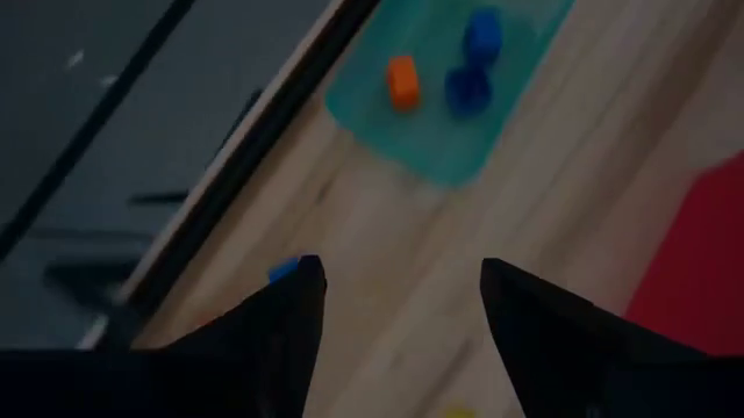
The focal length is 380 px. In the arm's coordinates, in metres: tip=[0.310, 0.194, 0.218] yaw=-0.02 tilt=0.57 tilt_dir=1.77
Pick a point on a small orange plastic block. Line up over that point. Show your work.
Small orange plastic block: pixel (401, 69)
Where the gripper would land: (421, 285)
Gap right in the image ≈ -0.011 m
Gap up in the image ≈ 0.175 m
Image right, in the arm's axes = (cos(yaw), sin(yaw)) = (cos(-0.02), sin(-0.02)) = (1.000, -0.020)
Image up, in the arm's axes = (-sin(yaw), cos(yaw)) = (0.020, 1.000)
Move = gap right · image right + gap up · image up = -0.011 · (1.000, -0.020) + 0.175 · (0.020, 1.000) = (-0.007, 0.175) m
Goal = tip + move = (0.310, 0.194) + (-0.007, 0.175) = (0.303, 0.369) m
Distance to move = √((-0.007)² + 0.175²) = 0.175 m
Lined up before the move (within 0.02 m)? 0.175 ≥ 0.02, so no
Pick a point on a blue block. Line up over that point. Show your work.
Blue block: pixel (481, 41)
Where the gripper would land: (421, 285)
Gap right in the image ≈ 0.055 m
Gap up in the image ≈ 0.196 m
Image right, in the arm's axes = (cos(yaw), sin(yaw)) = (cos(-0.02), sin(-0.02)) = (1.000, -0.020)
Image up, in the arm's axes = (-sin(yaw), cos(yaw)) = (0.020, 1.000)
Move = gap right · image right + gap up · image up = 0.055 · (1.000, -0.020) + 0.196 · (0.020, 1.000) = (0.059, 0.195) m
Goal = tip + move = (0.310, 0.194) + (0.059, 0.195) = (0.369, 0.389) m
Distance to move = √(0.059² + 0.195²) = 0.204 m
Lined up before the move (within 0.02 m)? 0.204 ≥ 0.02, so no
